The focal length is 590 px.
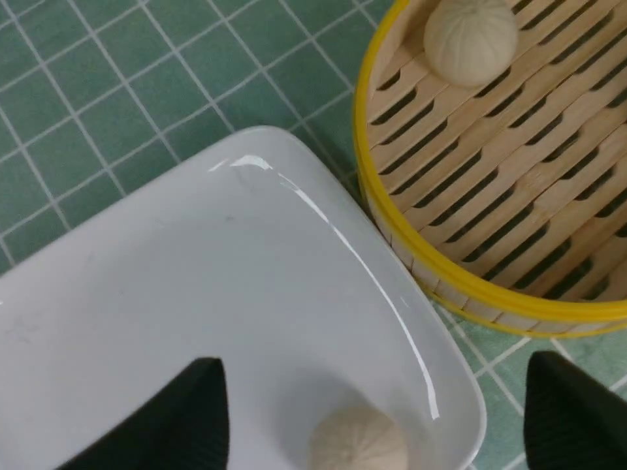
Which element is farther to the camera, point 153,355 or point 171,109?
point 171,109

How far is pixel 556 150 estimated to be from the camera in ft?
1.109

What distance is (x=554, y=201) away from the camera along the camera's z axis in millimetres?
327

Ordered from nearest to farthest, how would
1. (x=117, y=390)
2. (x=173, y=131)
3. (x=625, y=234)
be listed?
(x=625, y=234) → (x=117, y=390) → (x=173, y=131)

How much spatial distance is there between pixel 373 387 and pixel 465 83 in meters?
0.185

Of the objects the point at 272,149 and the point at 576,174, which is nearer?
the point at 576,174

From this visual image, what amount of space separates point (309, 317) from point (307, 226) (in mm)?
55

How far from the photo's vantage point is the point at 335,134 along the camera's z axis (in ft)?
1.276

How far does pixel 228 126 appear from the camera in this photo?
402 mm

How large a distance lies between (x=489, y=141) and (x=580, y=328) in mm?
119

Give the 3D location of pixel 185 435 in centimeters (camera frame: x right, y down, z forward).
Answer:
(-2.0, 3.2, 9.4)

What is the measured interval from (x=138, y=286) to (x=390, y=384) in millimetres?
164

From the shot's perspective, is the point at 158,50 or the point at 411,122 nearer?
the point at 411,122

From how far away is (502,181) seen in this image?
336mm

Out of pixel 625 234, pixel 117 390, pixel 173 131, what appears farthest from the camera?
pixel 173 131

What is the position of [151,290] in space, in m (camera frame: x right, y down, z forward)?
(-0.099, 0.034, 0.369)

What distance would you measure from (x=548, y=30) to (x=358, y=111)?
0.140 meters

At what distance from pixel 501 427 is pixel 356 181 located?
0.169 meters

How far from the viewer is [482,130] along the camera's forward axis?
13.63 inches

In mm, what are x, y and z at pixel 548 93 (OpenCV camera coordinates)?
(141, -85, 349)

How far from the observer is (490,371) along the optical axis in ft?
1.092

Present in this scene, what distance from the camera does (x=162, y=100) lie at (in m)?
0.415

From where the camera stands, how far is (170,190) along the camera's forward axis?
37.6 cm
